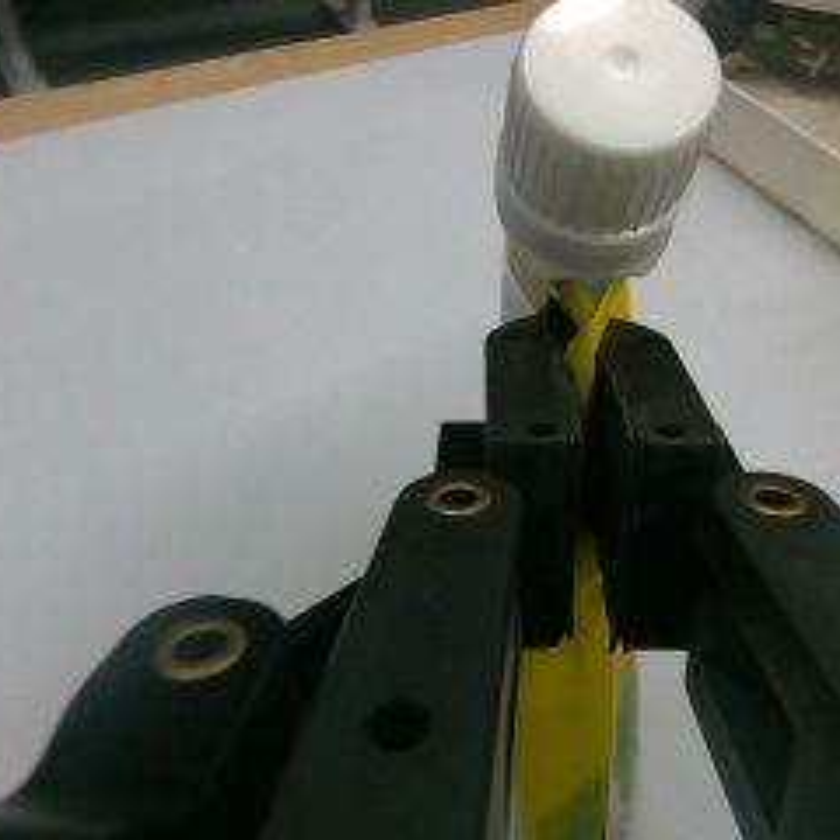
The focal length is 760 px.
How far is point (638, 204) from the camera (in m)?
0.09
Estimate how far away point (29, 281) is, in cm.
33.6
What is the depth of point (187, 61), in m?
1.73
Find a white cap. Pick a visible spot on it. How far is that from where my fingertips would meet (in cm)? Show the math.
Where the fingertips would meet: at (554, 387), depth: about 10.8 cm
White cap: at (617, 78), depth: about 8.8 cm
Ahead = object depth - fingertip depth = 8.8 - 10.8 = -2.0 cm
Right of the fingertips: about 0.7 cm
Down from the fingertips: about -3.5 cm
Distance = sqrt(ahead^2 + right^2 + down^2) = sqrt((-2.0)^2 + 0.7^2 + (-3.5)^2) = 4.1 cm
